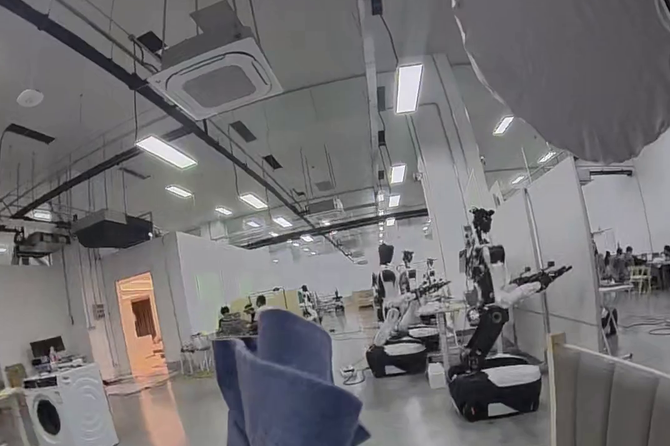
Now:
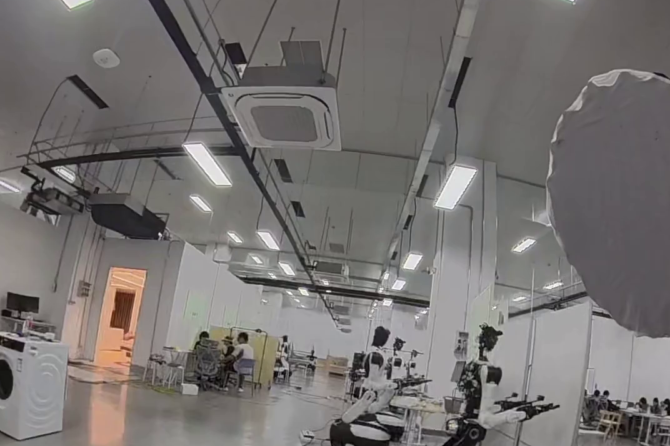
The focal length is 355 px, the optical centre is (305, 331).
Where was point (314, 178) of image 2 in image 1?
[275, 128]
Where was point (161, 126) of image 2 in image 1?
[111, 135]
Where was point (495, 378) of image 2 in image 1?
[499, 256]
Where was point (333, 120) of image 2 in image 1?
[264, 67]
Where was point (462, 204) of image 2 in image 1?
[423, 103]
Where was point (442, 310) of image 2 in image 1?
[440, 211]
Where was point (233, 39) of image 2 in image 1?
[142, 30]
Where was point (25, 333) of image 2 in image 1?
[53, 368]
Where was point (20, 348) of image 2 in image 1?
[54, 382]
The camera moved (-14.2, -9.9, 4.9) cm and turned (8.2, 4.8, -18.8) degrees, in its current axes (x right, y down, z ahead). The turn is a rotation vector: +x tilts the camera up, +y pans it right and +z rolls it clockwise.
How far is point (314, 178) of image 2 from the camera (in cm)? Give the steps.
Same point in image 1: (275, 128)
Lens distortion: too large to triangulate
Depth by eye ≈ 781.5 cm
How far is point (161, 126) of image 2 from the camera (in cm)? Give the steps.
Same point in image 1: (111, 135)
Lens distortion: too large to triangulate
Depth by eye ≈ 601.0 cm
